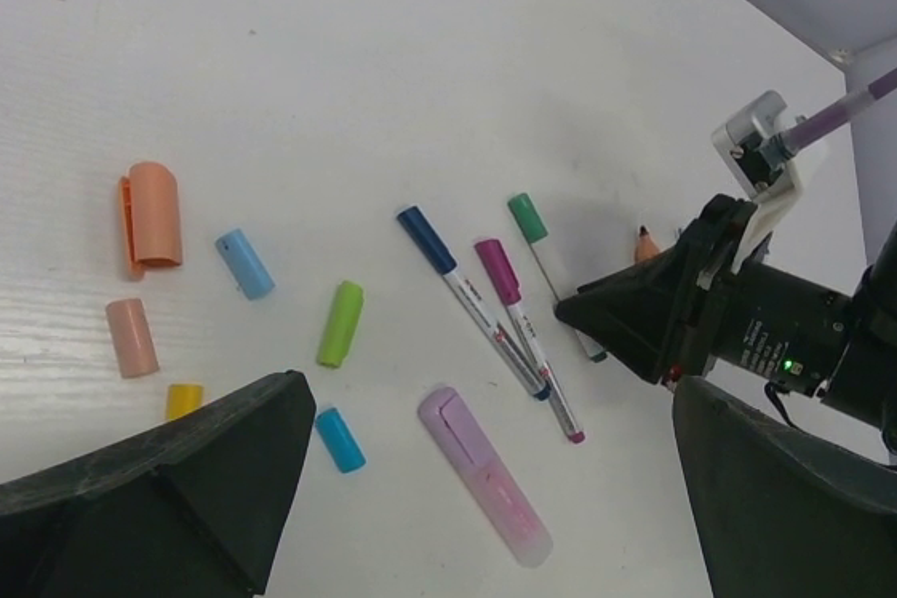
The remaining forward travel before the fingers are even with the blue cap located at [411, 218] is 16.8 centimeters.
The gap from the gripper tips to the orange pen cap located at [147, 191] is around 17.9 centimeters.
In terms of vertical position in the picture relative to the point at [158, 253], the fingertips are further down.
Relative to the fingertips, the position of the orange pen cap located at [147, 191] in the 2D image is higher.
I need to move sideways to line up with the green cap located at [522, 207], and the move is 1.0 centimeters right.
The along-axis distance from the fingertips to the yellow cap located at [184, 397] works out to 5.0 centimeters.
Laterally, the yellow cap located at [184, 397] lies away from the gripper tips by 12.8 centimeters left.
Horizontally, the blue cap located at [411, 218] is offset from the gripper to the left.
